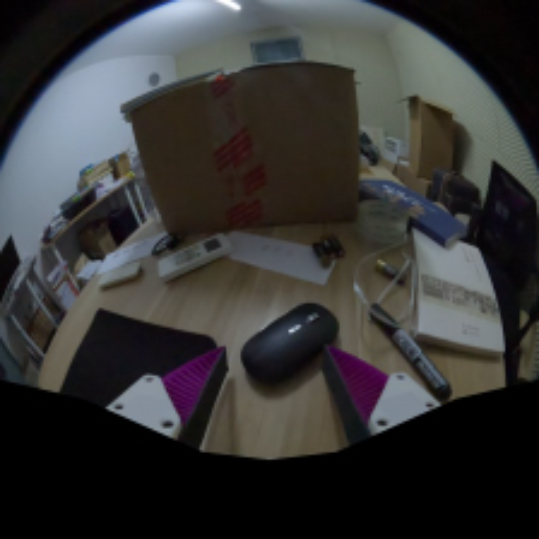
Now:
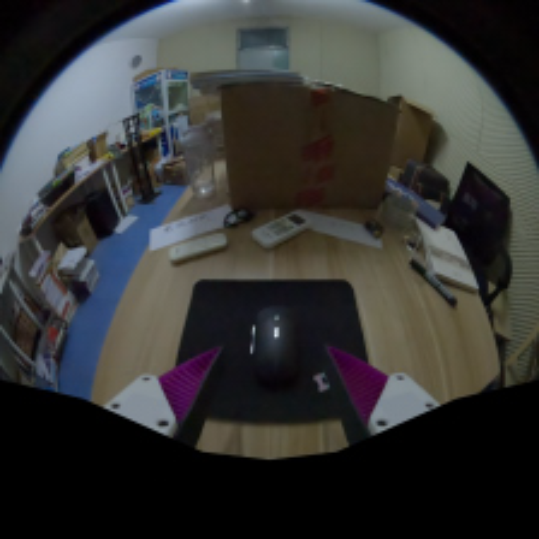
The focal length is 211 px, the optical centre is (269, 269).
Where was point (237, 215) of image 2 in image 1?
[164, 241]
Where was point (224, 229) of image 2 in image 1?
[149, 257]
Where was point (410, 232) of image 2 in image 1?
[397, 253]
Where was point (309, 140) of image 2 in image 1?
[220, 142]
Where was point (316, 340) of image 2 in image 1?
hidden
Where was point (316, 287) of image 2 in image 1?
[172, 338]
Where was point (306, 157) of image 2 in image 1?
[223, 164]
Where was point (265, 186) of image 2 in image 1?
[189, 207]
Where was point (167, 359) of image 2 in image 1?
[66, 366]
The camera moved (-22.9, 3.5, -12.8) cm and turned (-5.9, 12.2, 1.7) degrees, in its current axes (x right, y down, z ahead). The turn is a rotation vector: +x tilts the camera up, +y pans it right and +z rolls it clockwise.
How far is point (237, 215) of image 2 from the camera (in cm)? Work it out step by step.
Match in image 1: (164, 241)
Lens distortion: too large to triangulate
Depth by eye ~ 47.2 cm
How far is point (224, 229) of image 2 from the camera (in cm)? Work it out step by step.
Match in image 1: (149, 257)
Lens distortion: too large to triangulate
Depth by eye ~ 45.1 cm
